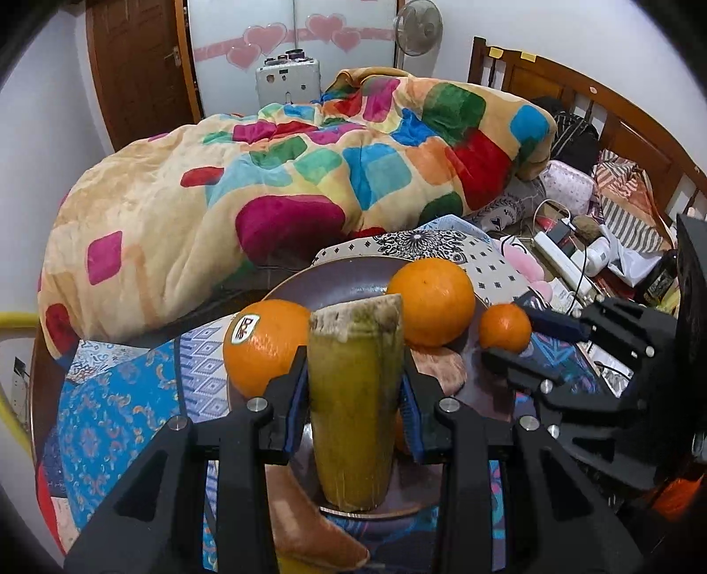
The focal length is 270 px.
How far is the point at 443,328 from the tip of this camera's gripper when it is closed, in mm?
68

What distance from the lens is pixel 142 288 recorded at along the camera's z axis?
0.310m

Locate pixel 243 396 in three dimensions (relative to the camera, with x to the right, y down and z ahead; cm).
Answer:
(-7.3, 7.4, 15.7)

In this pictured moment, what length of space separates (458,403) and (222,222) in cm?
34.7

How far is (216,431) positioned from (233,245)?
0.307 metres

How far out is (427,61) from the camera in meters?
1.318

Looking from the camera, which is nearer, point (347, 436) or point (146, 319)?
point (347, 436)

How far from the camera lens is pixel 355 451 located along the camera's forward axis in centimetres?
8.8

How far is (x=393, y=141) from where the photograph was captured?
0.504 meters

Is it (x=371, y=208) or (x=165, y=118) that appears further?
(x=165, y=118)

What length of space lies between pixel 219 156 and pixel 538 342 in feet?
2.159

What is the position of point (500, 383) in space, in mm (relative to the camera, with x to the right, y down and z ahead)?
(99, 66, 156)

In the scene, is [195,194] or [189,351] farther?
[195,194]

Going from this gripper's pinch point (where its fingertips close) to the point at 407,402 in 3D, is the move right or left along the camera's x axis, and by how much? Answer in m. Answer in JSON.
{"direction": "right", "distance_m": 0.018}

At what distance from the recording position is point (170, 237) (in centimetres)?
34.0

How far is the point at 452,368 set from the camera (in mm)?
162

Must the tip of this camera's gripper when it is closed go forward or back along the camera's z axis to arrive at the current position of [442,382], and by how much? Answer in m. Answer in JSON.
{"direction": "forward", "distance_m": 0.022}

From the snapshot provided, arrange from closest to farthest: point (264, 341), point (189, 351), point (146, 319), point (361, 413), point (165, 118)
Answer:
point (361, 413), point (264, 341), point (189, 351), point (146, 319), point (165, 118)

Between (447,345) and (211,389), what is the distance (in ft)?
0.595

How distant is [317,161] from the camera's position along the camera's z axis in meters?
0.442

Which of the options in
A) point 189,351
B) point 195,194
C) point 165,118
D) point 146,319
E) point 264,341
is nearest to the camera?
point 264,341

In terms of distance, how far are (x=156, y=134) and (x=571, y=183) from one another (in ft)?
9.098

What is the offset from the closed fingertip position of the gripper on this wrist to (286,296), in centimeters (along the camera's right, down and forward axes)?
(-5.3, -2.5, 7.9)

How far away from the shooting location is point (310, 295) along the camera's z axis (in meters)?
0.214

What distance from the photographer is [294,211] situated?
337mm

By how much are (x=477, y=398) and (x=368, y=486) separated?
10.0 centimetres

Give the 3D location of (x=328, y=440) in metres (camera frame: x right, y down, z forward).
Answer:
(-0.010, 0.059, 0.091)
